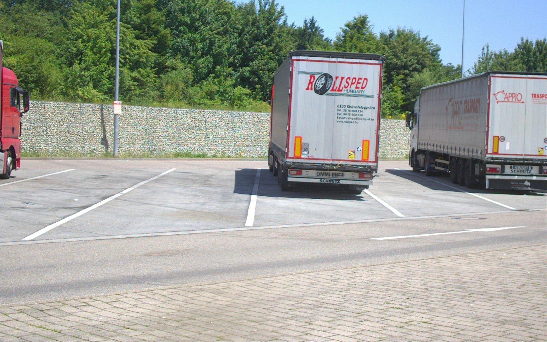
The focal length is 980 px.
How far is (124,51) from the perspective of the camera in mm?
52684

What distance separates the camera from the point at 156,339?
7084 millimetres

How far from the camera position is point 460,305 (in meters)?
9.05

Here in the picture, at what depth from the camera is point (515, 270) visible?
1144 cm

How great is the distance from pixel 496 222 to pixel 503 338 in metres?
13.9

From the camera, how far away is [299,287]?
9.70m

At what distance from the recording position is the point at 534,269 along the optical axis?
11615 millimetres

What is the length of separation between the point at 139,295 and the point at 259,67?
167 ft

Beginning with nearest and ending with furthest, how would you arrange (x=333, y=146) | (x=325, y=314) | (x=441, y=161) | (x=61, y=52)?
(x=325, y=314), (x=333, y=146), (x=441, y=161), (x=61, y=52)

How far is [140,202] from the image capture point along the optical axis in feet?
75.4

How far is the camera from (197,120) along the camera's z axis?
5244 centimetres

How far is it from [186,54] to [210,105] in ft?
11.4

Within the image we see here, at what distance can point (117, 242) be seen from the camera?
15.6 meters

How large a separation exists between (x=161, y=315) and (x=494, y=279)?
14.0 feet

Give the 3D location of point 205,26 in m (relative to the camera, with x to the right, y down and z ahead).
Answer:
(-3.90, -8.24, 57.22)

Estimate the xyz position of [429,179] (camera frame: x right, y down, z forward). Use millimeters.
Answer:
(6236, 474, 38638)

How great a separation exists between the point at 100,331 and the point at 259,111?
48.6m

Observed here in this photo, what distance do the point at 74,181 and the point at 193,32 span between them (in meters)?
29.1

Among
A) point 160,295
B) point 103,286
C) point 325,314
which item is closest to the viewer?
point 325,314

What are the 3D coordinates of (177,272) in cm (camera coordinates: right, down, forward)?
(-112, 123, 1151)

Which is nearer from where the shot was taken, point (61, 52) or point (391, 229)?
point (391, 229)

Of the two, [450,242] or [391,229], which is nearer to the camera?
[450,242]
